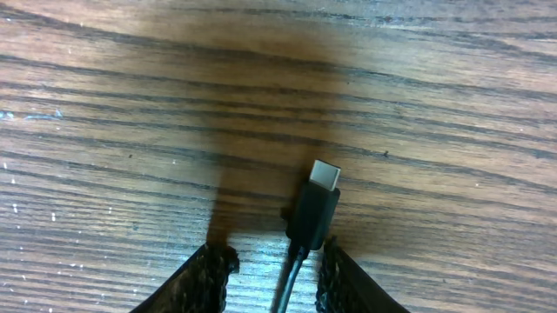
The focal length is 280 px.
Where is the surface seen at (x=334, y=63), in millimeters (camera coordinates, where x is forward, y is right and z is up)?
(78, 16, 26)

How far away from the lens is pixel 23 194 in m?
0.095

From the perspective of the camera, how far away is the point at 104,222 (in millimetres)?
97

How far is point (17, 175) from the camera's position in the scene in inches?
3.65

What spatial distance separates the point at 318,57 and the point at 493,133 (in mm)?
56

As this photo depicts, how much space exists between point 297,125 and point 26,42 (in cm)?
8.1

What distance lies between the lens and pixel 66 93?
0.084m

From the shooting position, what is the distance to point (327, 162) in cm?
8.7

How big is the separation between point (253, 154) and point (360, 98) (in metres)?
0.035

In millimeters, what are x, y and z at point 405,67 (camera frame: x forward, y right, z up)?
(77, 36, 24)

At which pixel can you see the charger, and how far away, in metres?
(311, 216), 0.086 metres

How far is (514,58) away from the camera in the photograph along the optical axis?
7.6cm

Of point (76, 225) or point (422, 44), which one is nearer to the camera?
point (422, 44)

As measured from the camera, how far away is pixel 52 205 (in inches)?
3.77

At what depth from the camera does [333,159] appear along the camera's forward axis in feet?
0.284

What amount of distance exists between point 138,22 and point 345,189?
0.253ft
